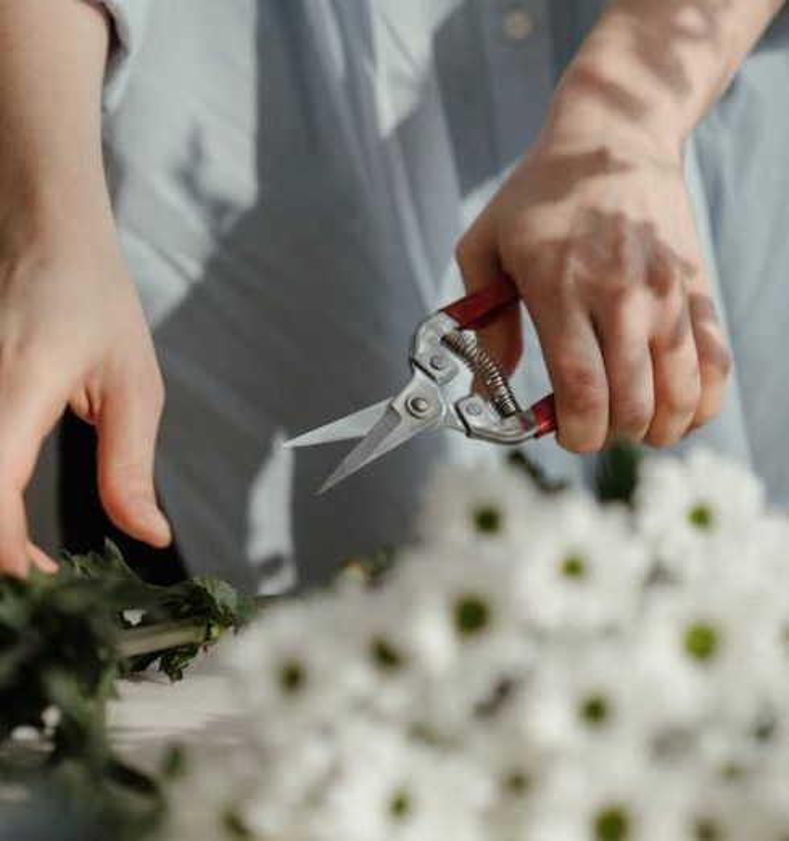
Measured along its longest side, the metal spring is about 0.042 m.
The segment joining the pruning shears at (432, 384) and the metal spring at (483, 371) has a length of 0.022 m.
The true width of the metal spring is 0.011 m.
From the image, the width of the pruning shears at (432, 384) is estimated at 0.053 m.
